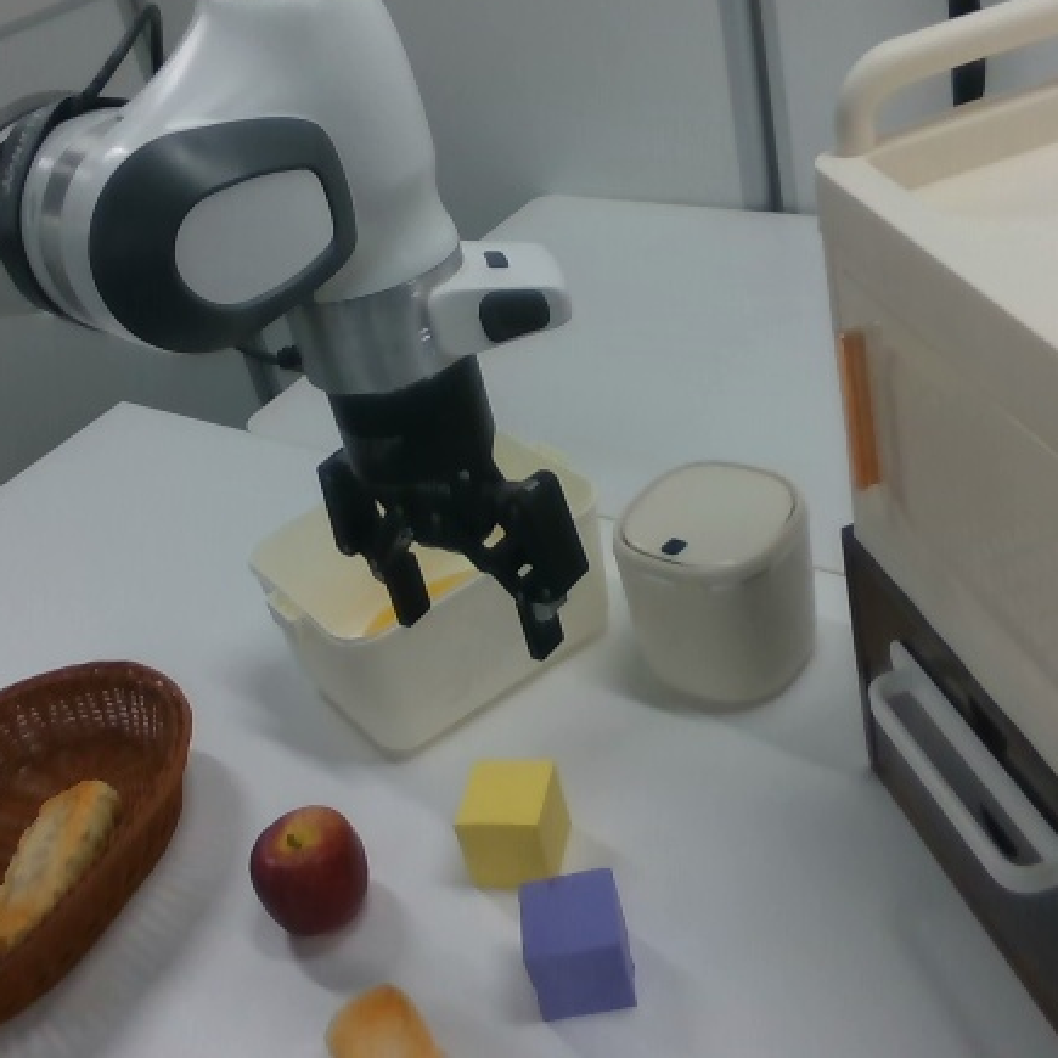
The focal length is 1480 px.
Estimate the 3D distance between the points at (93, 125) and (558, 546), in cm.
28.3
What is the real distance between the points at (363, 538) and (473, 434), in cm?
12.4
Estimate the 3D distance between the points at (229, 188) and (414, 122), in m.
0.10
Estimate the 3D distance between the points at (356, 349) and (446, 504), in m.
0.11
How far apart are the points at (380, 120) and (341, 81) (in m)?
0.02
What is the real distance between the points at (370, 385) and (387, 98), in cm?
12.7
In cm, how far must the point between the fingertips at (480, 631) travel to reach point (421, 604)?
4.4
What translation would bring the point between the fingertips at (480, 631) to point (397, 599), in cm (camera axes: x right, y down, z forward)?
-4.5, -1.6, 1.1
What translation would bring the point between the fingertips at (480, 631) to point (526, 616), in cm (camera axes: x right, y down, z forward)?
2.4, -1.3, -5.0
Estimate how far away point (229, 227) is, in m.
0.57
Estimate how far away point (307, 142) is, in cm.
59.4
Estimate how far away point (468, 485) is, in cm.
71.0
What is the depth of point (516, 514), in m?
0.69
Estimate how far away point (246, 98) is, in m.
0.59
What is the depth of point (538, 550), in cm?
70.2
